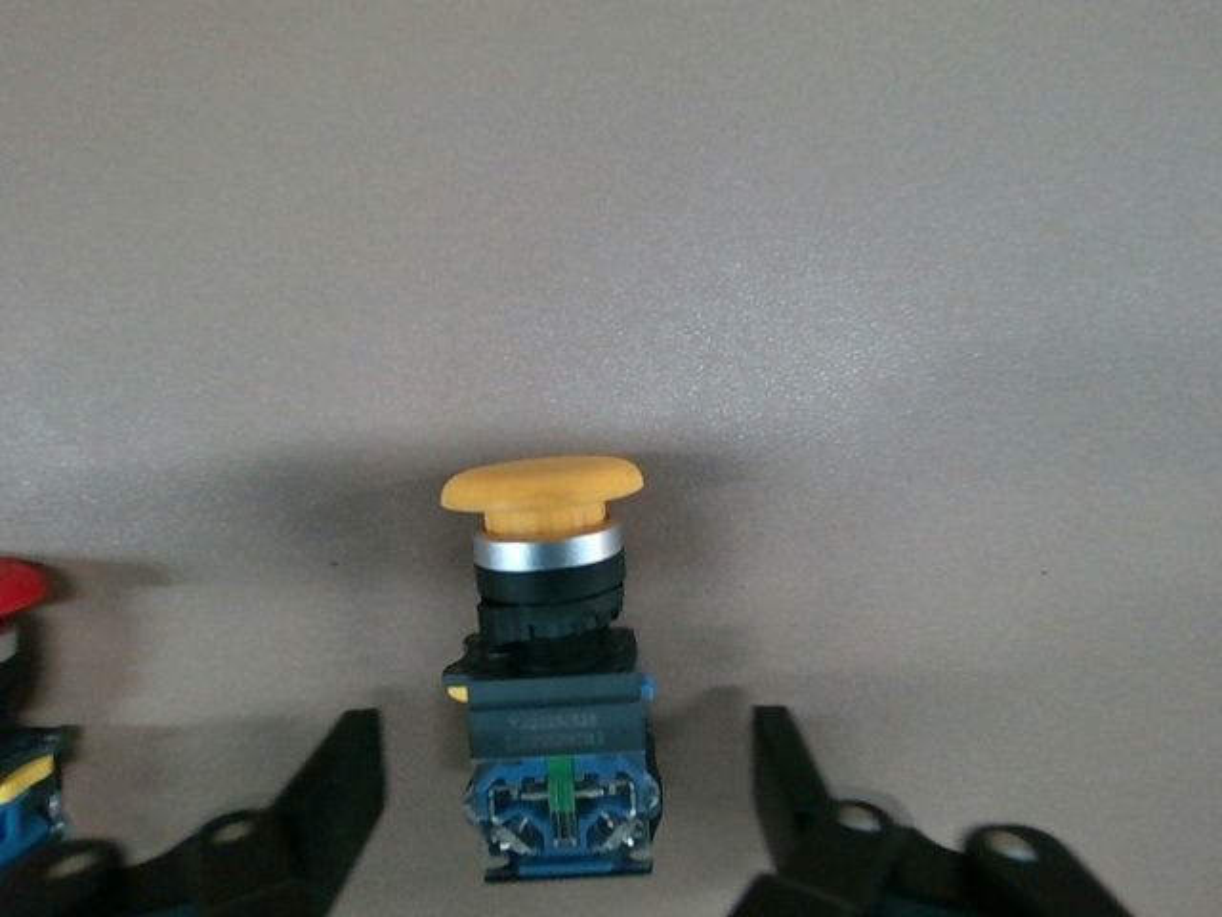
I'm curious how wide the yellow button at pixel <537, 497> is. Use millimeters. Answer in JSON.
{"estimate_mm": 16}

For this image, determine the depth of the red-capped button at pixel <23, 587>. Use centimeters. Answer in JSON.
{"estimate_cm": 15.7}

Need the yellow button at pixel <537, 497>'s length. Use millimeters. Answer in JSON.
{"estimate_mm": 35}

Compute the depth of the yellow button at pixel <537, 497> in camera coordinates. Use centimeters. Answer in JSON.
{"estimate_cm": 14.4}

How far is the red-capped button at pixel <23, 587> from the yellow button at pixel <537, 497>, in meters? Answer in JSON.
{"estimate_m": 0.114}

